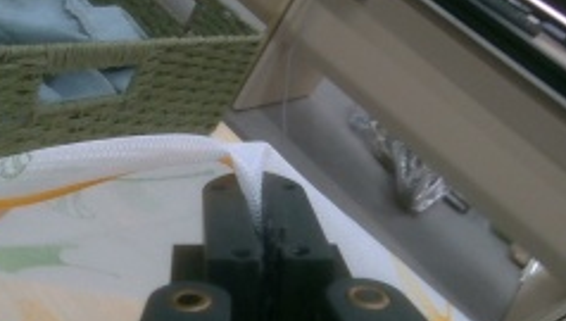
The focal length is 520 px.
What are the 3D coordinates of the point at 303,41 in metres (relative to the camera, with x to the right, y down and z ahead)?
(0.056, -0.379, 1.699)

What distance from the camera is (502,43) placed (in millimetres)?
960

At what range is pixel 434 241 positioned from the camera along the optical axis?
1.97 meters

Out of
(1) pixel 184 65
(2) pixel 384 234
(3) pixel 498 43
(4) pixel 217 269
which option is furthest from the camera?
(2) pixel 384 234

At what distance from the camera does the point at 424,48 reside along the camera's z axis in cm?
151.8

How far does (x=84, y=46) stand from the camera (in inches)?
12.38

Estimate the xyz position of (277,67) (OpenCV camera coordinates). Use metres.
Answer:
(-0.029, -0.325, 1.855)

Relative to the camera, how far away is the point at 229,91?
19.52 inches

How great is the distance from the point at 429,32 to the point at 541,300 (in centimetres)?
86.2

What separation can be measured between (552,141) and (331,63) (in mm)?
633

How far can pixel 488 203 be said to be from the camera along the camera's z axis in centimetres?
151.8

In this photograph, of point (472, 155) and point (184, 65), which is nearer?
point (184, 65)

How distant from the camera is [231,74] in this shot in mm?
479

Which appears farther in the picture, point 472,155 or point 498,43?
point 472,155

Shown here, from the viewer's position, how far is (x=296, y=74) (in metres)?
2.01

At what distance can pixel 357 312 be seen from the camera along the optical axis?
6.9cm

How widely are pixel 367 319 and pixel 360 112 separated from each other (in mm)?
2284

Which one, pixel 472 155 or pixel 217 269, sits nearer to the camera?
pixel 217 269

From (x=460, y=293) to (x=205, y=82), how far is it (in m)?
1.58

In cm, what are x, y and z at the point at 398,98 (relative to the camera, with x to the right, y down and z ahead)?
(32.5, -17.8, 158.2)

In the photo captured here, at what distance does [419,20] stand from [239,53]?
3.778ft

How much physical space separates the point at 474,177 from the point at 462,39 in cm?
37.5

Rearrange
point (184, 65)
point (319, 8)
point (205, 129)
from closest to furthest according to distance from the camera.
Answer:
point (184, 65), point (205, 129), point (319, 8)
